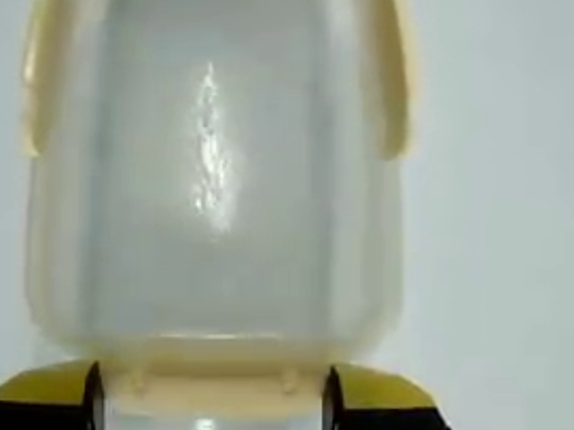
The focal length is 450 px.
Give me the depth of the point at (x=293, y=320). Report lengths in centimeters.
17.8 centimeters

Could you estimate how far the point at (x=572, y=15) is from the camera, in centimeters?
24.9 centimeters

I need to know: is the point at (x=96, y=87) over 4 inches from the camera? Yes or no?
Yes

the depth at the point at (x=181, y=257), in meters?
0.171 meters

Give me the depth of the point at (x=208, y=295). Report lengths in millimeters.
172 millimeters

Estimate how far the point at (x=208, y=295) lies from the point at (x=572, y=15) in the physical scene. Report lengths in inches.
11.8 inches

